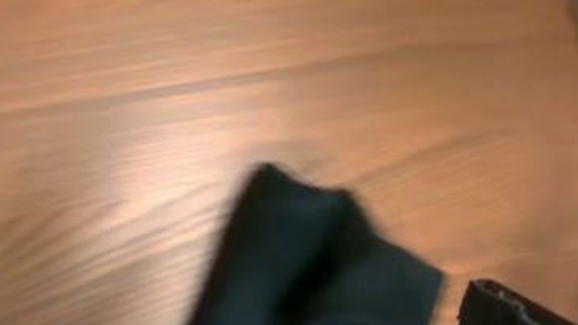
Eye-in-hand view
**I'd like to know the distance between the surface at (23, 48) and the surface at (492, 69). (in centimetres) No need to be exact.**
47

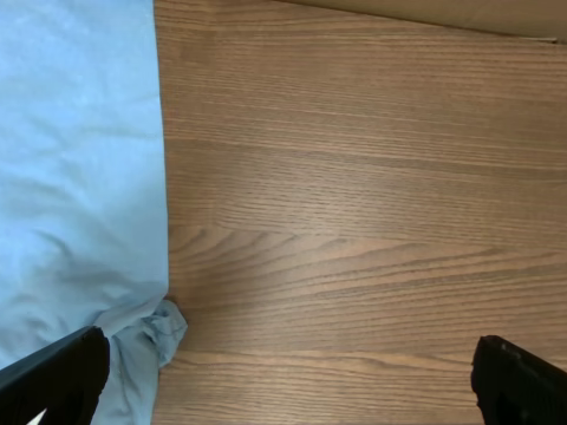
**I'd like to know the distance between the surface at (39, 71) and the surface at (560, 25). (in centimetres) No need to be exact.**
57

